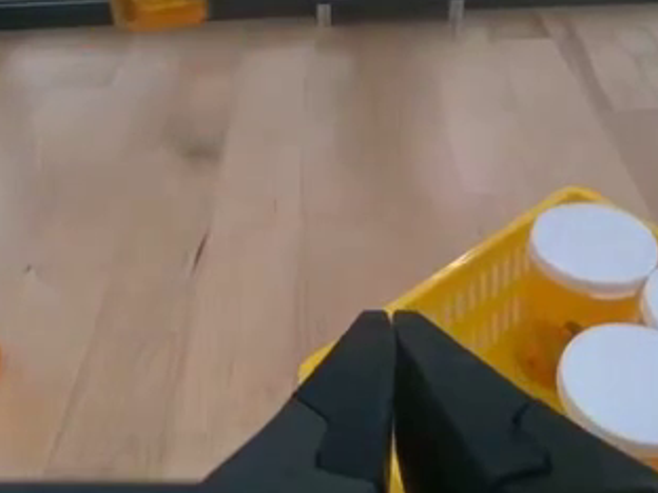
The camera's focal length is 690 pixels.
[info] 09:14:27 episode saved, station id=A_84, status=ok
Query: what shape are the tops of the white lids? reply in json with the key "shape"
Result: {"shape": "round"}
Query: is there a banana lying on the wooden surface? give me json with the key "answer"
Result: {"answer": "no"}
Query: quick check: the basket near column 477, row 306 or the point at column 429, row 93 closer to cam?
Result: basket near column 477, row 306
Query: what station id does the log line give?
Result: it's A_84
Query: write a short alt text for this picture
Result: a dark gripper over a yellow basket holding white-lidded orange containers on a wooden surface.
